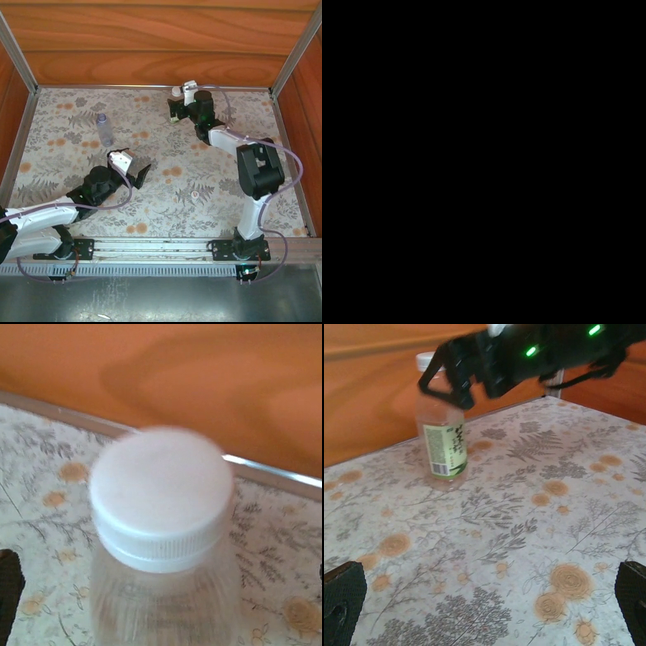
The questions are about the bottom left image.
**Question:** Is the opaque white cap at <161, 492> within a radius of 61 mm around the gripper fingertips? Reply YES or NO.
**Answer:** YES

